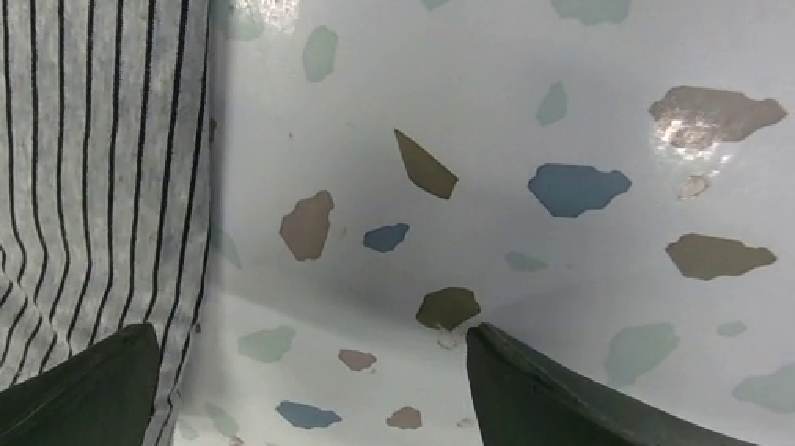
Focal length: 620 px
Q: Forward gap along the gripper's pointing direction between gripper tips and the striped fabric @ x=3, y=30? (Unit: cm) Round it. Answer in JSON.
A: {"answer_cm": 4}
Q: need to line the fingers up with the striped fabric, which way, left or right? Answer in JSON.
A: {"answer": "left"}
